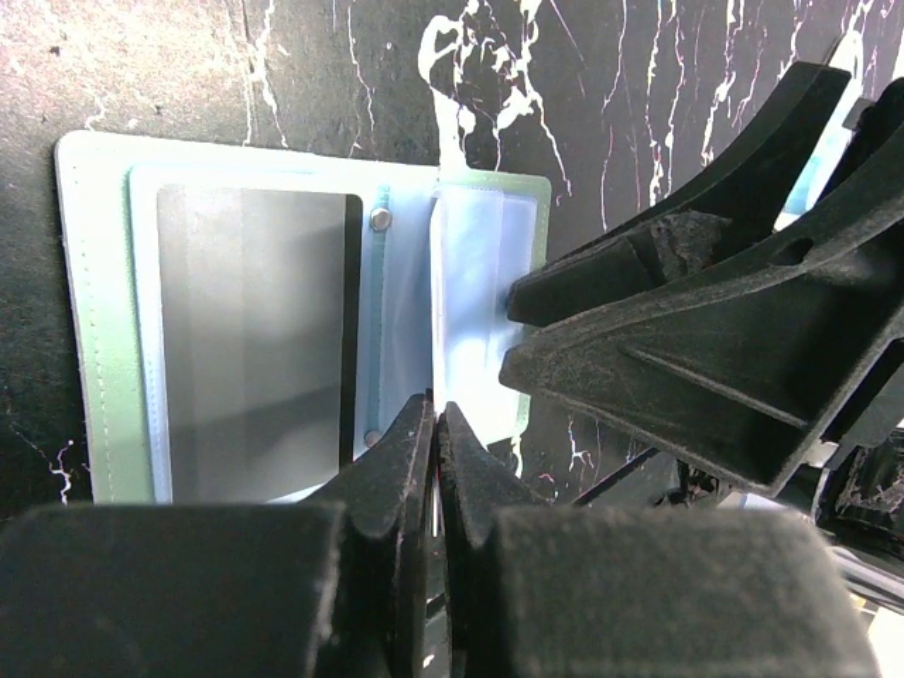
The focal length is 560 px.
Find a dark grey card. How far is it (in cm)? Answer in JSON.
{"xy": [259, 264], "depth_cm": 13.8}
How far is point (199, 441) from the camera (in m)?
0.14
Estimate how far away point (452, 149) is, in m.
0.18
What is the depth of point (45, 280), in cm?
11.7
